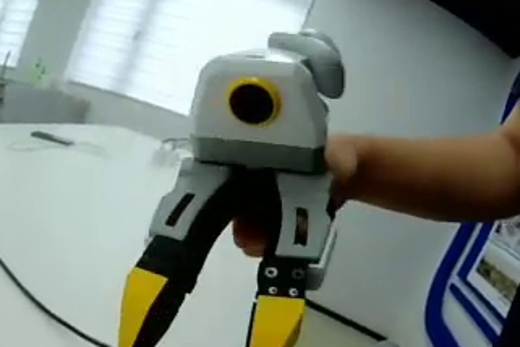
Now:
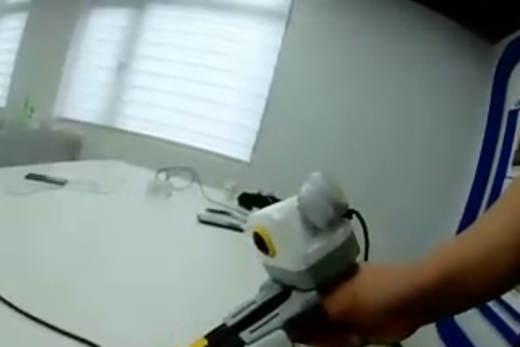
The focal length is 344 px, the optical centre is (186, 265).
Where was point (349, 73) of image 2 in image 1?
[365, 67]
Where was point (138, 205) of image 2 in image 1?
[140, 171]
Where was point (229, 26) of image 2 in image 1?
[250, 7]
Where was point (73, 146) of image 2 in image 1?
[81, 110]
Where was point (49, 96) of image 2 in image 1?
[61, 59]
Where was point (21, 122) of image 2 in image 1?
[31, 82]
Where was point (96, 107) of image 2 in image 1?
[108, 74]
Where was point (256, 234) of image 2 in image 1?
moved
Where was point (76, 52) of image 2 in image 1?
[94, 18]
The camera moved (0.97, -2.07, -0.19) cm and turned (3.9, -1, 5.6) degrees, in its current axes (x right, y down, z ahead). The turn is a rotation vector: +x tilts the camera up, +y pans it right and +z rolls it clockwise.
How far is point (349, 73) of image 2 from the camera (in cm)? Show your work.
Match in image 1: (365, 67)
Lens distortion: too large to triangulate
Estimated depth: about 189.6 cm
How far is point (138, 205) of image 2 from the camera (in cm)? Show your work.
Match in image 1: (140, 171)
Lens distortion: small
Corrected for the turn = (140, 171) rotated by (-3.9, 1, -5.6) degrees = (139, 200)
Disparity in y = 200 - 205 = -5 px, too small to triangulate
Estimated depth: about 119.1 cm
